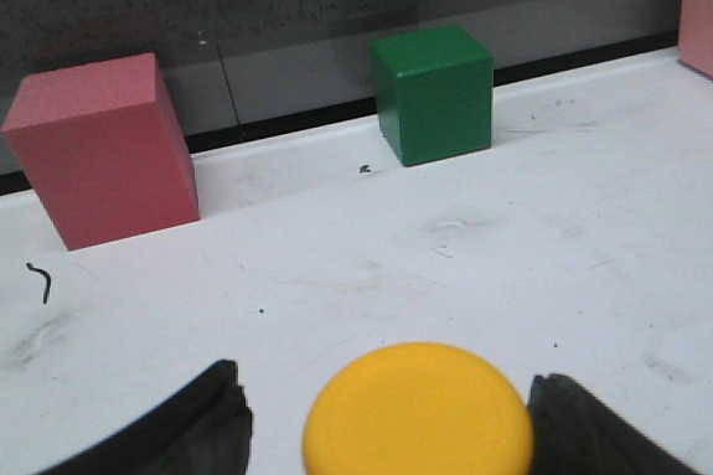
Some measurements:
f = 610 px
**Question:** Suppose the pink cube @ column 92, row 130 slid a tiny bit left within the picture. Would its on-screen distance from the green cube @ column 434, row 73 grow?
**Answer:** yes

**Question:** Which should a helper touch first if told to work through the objects from right to left in this photo, the green cube @ column 434, row 73 or the pink cube @ column 92, row 130?
**Answer:** the green cube

